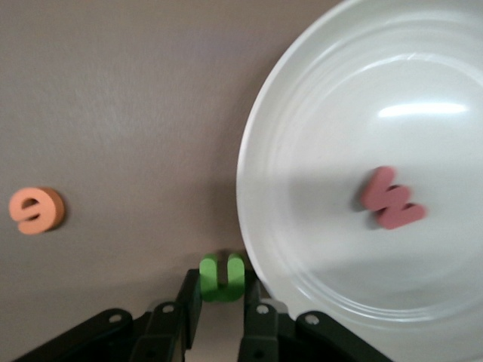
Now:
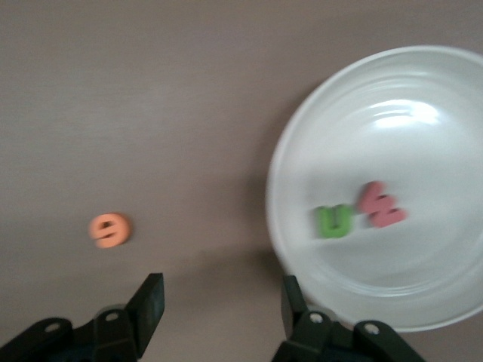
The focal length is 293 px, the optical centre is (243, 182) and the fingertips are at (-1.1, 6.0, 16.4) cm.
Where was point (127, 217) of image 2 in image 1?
[58, 196]
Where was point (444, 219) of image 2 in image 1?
[477, 220]
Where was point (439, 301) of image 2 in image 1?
[474, 329]
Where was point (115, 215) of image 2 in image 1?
[43, 191]
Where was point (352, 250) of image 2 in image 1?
[352, 260]
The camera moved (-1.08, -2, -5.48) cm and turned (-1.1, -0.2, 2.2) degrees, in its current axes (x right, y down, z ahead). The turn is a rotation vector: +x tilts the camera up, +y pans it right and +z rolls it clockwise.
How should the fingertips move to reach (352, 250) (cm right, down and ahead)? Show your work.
Same point in image 1: (352, 260)
Lens distortion: small
With the camera's turn undone = (352, 260) rotated by (1.1, 0.2, -2.2) degrees = (355, 250)
Parallax in x = 355 - 352 = 3 px, too small to triangulate
Estimated depth: about 22.4 cm
Right of the camera = (x - centre x) * depth / focal length = (352 - 243) * 22.4 / 293 = 8.3 cm
Down from the camera = (y - centre y) * depth / focal length = (250 - 182) * 22.4 / 293 = 5.2 cm
From the fingertips = (right, down, depth) - fingertips = (8.3, 5.2, 22.4) - (-1.1, 6.0, 16.4) = (9.4, -0.8, 6.0) cm
Would closing now pinch that exact spot? no
